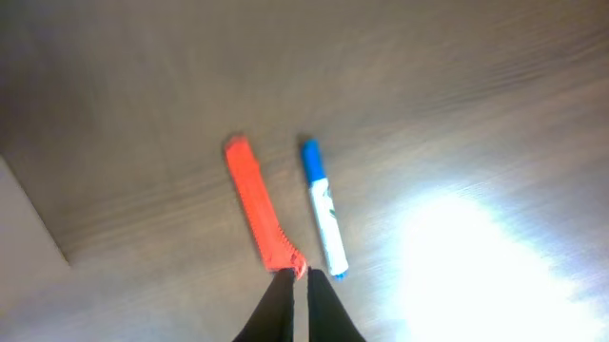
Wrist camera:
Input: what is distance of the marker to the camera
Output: around 29.1 centimeters
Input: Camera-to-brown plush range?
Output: not in the image
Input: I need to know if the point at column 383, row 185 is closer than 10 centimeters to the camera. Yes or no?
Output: no
